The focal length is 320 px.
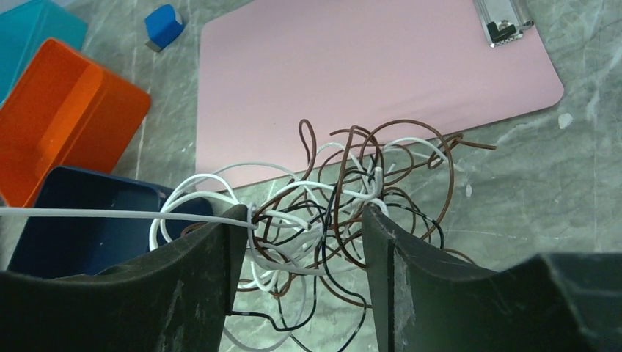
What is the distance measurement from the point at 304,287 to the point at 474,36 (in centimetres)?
23.6

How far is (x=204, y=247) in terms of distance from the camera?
0.096 metres

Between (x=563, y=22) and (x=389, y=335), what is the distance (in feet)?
0.836

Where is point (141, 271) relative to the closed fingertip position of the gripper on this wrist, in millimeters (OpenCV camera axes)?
(-34, 4, -77)

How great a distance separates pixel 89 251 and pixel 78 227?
0.099ft

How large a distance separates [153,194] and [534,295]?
14.15 inches

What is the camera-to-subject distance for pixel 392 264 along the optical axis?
9.3 cm

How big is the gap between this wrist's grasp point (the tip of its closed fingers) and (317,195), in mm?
113

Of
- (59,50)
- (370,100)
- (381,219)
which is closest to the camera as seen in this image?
(381,219)

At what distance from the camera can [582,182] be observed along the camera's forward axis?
194mm

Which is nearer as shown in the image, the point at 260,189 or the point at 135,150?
the point at 260,189

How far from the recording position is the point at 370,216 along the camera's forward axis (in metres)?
0.128

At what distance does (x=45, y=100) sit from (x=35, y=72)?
3.9cm

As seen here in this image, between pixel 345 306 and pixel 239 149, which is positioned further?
pixel 239 149

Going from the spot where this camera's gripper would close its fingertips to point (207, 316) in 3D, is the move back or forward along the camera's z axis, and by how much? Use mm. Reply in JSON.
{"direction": "back", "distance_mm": 54}

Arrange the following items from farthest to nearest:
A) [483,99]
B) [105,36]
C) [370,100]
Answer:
[105,36], [370,100], [483,99]

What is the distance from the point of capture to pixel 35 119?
1.478 ft

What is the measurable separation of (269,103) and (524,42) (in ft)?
0.704

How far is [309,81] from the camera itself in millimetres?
298

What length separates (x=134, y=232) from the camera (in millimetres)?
336

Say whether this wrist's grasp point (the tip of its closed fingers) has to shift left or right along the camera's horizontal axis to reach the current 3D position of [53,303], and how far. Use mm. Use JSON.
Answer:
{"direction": "left", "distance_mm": 31}

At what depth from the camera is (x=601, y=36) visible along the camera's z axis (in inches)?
8.37

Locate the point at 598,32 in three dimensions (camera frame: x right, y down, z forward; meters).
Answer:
(0.191, -0.096, 0.214)

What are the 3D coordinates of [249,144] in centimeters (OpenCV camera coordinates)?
(-6.5, -2.8, 30.5)

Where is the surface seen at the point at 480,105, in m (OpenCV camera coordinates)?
(0.119, -0.050, 0.230)

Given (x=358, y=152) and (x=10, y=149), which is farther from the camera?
(x=10, y=149)

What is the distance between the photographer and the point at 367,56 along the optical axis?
11.04 inches
